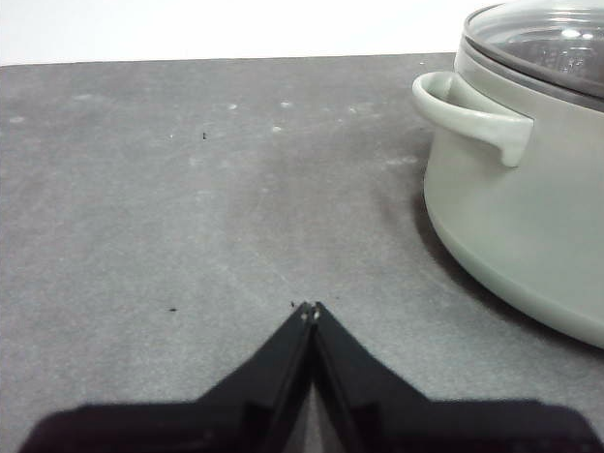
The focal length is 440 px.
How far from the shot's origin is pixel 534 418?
0.054 m

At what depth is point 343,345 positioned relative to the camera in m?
0.100

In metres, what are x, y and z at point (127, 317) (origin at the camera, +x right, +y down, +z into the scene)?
(-0.104, 0.054, 0.264)

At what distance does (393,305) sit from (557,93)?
14.5 cm

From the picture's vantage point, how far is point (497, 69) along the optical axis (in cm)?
21.4

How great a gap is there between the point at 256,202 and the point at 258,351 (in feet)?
0.892

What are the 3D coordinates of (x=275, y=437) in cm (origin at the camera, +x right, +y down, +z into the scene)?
(-0.5, 3.7, 7.7)

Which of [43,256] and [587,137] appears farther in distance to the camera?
[43,256]

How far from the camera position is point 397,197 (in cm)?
37.0

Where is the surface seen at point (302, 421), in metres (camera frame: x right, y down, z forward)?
(0.000, 0.056, 0.125)

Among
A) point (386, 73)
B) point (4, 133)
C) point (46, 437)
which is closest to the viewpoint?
point (46, 437)

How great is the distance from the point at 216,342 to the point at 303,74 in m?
0.488

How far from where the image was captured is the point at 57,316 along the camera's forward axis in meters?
0.265

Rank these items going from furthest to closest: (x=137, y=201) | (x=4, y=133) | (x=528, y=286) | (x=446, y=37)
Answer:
(x=446, y=37) → (x=4, y=133) → (x=137, y=201) → (x=528, y=286)

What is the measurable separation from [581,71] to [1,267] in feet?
1.429

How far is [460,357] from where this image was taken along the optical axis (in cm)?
24.0

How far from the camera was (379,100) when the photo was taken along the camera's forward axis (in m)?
0.555

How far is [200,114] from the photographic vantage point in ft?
1.692

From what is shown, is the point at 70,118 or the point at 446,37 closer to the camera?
the point at 70,118

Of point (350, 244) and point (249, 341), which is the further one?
point (350, 244)

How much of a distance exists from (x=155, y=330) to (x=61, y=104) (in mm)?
409

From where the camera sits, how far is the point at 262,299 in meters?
0.275

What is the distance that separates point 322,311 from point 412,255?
0.650 feet
